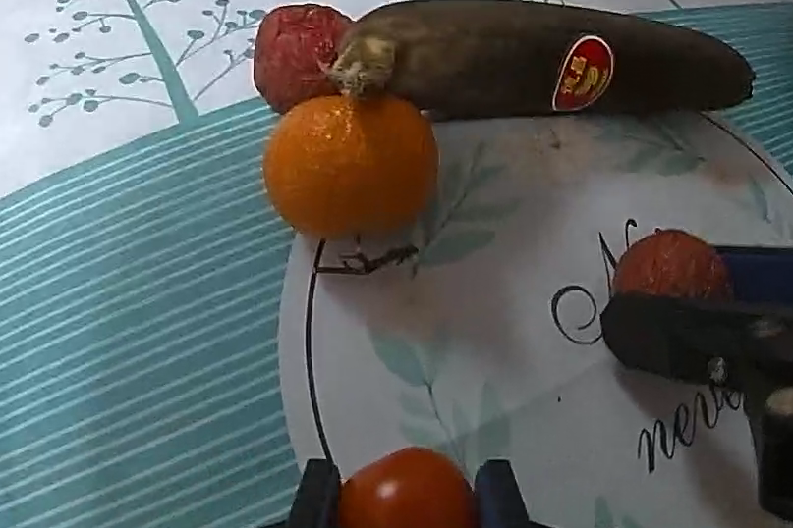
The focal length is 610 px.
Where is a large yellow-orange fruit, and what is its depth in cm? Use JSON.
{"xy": [349, 165], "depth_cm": 12.0}
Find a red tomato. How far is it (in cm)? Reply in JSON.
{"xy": [409, 510], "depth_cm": 10.9}
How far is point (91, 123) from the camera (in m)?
0.154
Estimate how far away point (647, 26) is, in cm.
16.0
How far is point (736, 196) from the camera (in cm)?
18.0
